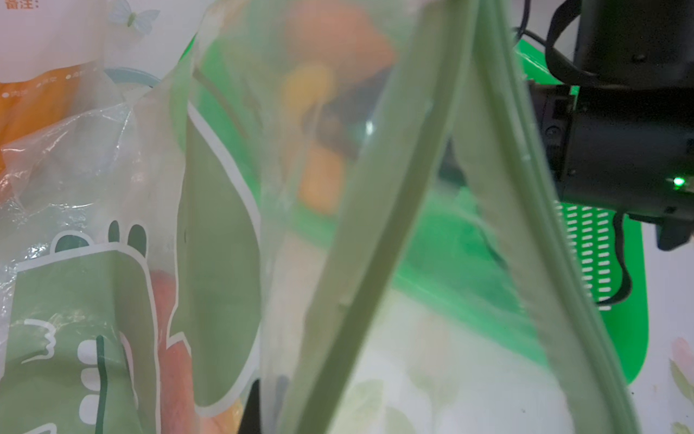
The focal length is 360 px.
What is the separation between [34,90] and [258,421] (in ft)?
0.662

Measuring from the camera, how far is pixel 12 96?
0.159 m

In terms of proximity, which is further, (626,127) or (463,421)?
(463,421)

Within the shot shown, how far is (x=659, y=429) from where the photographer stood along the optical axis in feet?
1.495

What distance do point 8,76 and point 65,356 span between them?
159mm

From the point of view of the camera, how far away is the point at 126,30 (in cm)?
29.3

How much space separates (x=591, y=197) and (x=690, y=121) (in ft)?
0.146

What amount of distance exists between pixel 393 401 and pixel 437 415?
1.70 inches

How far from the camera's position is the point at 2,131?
0.548 feet

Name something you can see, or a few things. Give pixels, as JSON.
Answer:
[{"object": "zip-top bag", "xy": [330, 245]}]

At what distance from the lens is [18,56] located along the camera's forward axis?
5.83 inches

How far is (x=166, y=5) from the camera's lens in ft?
1.043

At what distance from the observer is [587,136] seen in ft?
0.638

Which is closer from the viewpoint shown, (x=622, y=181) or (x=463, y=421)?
(x=622, y=181)

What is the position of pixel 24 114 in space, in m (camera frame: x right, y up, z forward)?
(-0.181, 0.053, 0.172)

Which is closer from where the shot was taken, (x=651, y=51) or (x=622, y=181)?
(x=651, y=51)

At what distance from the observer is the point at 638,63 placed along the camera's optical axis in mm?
165

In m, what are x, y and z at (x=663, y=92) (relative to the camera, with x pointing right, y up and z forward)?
(0.134, 0.052, 0.186)
